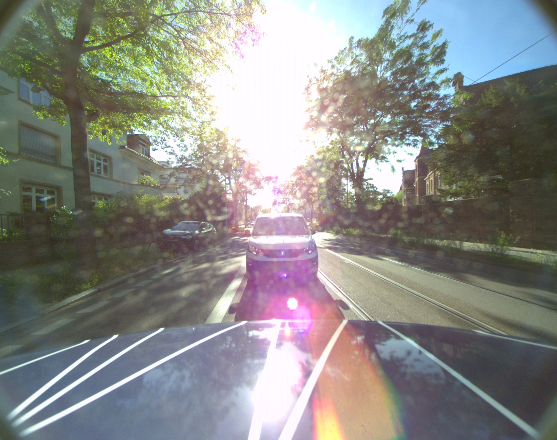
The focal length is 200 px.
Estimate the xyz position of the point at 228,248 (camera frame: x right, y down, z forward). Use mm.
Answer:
(-3210, 1646, 12353)

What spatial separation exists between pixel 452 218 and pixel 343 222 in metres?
17.1

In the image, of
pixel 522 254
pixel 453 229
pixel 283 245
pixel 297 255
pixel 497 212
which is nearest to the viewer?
pixel 297 255

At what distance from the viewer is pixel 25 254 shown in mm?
6560

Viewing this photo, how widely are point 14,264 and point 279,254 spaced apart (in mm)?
8743

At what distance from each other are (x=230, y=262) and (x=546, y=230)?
12202 millimetres

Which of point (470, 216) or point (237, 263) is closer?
point (237, 263)

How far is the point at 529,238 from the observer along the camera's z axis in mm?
7782

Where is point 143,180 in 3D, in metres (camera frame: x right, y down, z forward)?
(-13.26, -4.07, 19.10)

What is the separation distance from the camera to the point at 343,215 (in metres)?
28.1

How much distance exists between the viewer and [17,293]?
3971mm

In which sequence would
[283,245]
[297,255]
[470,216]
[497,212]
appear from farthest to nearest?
[470,216], [497,212], [283,245], [297,255]

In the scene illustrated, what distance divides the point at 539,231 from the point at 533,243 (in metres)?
0.50

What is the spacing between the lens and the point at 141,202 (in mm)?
17416

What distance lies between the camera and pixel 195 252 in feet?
33.9

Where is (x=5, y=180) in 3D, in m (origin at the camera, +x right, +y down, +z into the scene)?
(-13.79, -2.11, 9.84)

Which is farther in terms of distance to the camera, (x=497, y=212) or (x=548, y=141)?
(x=548, y=141)

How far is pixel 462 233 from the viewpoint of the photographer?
1059cm

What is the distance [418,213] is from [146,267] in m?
16.1

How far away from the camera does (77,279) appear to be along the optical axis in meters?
5.09

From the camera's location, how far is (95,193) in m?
14.9

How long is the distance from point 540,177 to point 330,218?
79.3 feet
